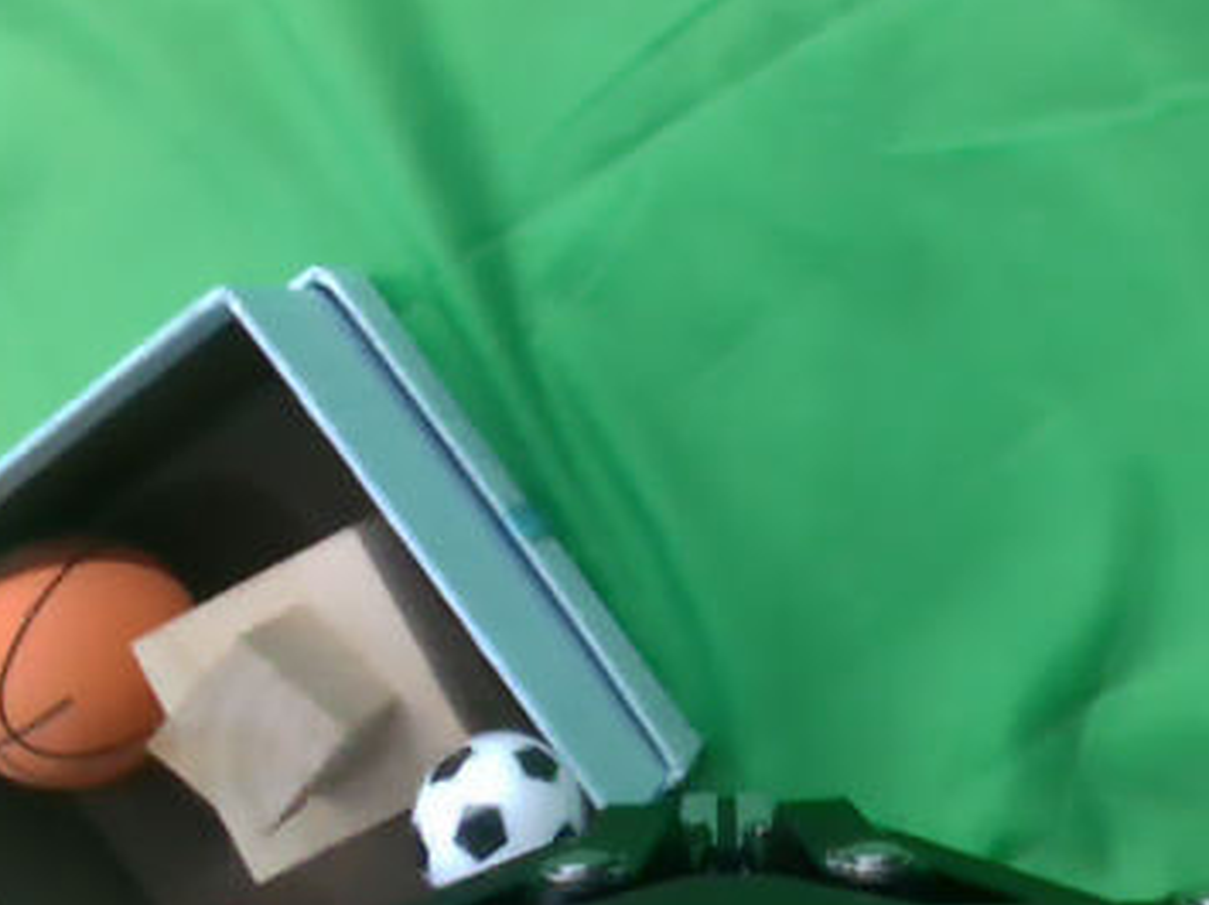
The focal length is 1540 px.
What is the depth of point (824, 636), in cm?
38.7
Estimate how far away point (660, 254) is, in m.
0.390
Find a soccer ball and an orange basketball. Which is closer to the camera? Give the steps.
Soccer ball: at (493, 804), depth ≈ 30.7 cm
Orange basketball: at (56, 667), depth ≈ 34.9 cm
Compare the depths: 30.7 < 34.9
Answer: soccer ball
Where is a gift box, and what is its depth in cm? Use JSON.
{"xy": [507, 537], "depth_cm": 37.6}
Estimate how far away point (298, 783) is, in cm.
31.0
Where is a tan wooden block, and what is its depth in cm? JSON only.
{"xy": [295, 705], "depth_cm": 31.0}
